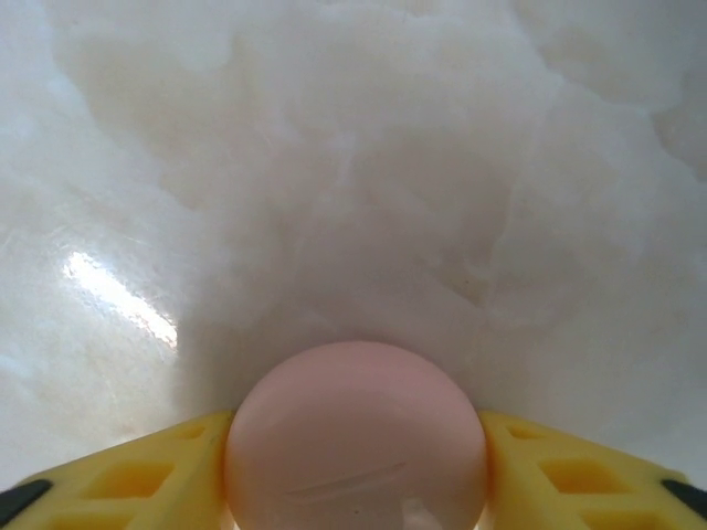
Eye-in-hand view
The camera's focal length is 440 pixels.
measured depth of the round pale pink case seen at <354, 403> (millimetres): 73
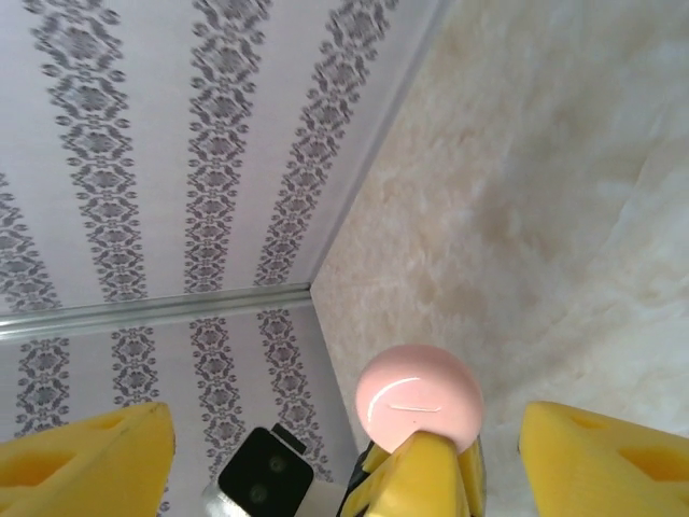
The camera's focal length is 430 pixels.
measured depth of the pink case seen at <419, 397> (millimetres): 153
